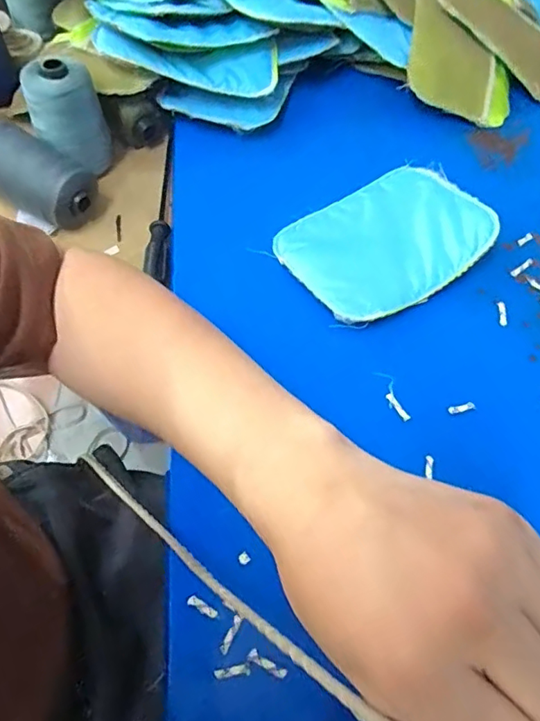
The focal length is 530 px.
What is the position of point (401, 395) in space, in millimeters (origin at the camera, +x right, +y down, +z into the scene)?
(110, 29, 442)

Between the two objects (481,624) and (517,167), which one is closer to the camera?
(481,624)

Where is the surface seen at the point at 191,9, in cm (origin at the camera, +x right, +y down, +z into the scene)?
(-9.2, -41.1, 60.8)

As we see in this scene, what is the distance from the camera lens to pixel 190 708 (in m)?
0.326

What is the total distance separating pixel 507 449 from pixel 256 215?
0.371 m

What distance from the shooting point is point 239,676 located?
33.5cm

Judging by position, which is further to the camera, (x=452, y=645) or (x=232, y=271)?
(x=232, y=271)

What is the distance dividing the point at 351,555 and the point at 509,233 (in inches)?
18.62

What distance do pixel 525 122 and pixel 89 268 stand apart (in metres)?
0.595

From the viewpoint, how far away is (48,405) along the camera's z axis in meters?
1.260

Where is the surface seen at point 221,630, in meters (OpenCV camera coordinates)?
(-0.031, 0.175, 0.347)

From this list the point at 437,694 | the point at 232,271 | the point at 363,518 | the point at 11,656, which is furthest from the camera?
the point at 232,271

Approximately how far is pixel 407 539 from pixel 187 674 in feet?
0.772

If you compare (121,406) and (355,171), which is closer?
(121,406)

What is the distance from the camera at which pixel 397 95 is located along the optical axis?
63.2 centimetres

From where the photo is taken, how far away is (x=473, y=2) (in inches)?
25.56

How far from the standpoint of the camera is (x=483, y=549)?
0.156 m

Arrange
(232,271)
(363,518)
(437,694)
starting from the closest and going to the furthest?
(437,694) < (363,518) < (232,271)

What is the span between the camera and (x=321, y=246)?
0.508m

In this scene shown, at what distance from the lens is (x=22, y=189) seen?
503 millimetres

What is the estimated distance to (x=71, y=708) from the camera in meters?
0.380

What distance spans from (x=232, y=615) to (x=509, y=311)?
358mm
